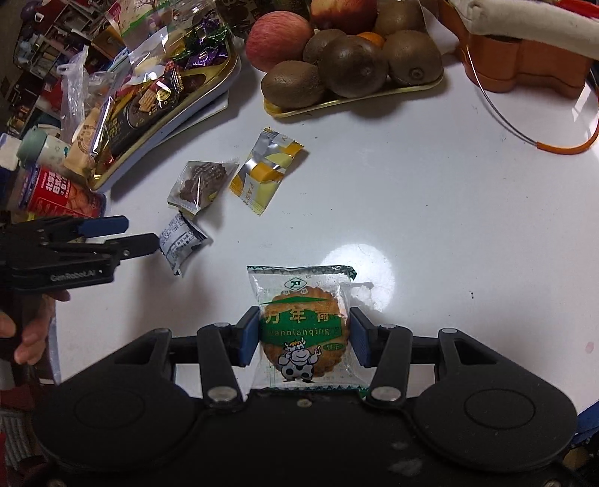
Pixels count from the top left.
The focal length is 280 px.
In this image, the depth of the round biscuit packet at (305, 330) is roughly 4.9 inches.
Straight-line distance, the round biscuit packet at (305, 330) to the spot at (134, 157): 13.3 inches.
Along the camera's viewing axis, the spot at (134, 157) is 12.3 inches out.
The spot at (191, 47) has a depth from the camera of 11.4 inches.
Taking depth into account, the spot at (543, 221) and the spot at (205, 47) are 16.6 inches apart.
